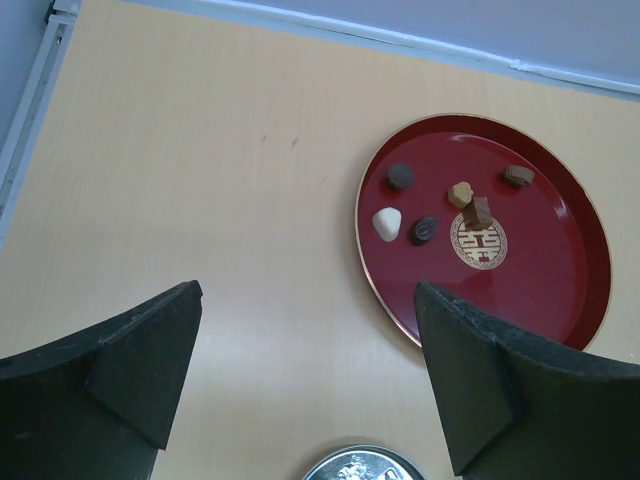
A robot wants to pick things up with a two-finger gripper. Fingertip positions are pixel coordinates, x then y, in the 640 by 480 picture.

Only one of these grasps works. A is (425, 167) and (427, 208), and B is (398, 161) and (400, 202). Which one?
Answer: B

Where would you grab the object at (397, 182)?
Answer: [[391, 204], [403, 159]]

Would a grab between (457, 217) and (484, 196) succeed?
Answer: Yes

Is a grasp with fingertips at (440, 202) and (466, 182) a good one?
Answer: Yes

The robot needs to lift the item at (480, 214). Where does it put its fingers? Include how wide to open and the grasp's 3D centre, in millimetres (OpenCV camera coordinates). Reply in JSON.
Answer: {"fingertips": [[458, 216], [481, 195]], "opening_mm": 46, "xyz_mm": [168, -45, 445]}

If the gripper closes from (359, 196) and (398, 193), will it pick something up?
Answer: No

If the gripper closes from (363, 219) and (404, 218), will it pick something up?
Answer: Yes

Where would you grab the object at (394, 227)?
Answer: [[367, 227], [403, 222]]

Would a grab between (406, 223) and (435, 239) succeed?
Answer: Yes

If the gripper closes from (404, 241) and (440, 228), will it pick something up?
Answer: Yes

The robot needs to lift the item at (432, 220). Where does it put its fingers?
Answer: [[408, 258], [432, 207]]

